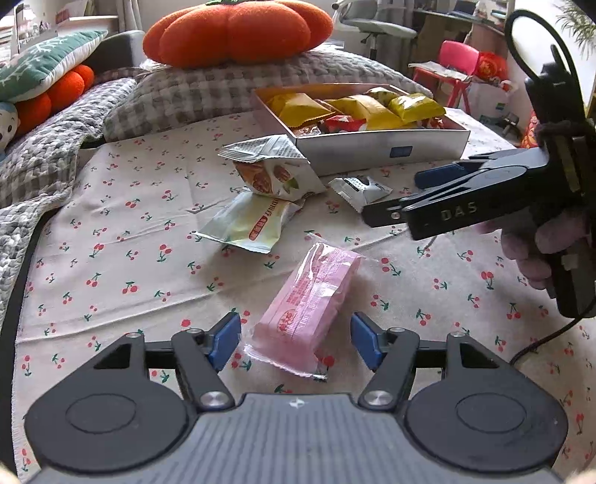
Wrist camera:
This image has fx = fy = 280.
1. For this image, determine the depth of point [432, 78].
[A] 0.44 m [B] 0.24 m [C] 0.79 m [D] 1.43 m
[D] 1.43 m
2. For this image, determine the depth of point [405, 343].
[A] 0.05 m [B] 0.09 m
[B] 0.09 m
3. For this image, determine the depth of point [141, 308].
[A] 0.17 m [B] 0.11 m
[A] 0.17 m
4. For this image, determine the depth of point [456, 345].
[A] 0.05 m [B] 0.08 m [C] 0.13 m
[B] 0.08 m
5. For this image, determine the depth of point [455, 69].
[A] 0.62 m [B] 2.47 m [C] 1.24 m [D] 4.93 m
[C] 1.24 m
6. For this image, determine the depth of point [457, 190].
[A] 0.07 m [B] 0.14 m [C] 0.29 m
[B] 0.14 m
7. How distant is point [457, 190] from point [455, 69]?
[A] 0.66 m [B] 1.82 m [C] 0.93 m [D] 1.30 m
[B] 1.82 m
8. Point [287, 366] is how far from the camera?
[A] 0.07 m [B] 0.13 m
[B] 0.13 m
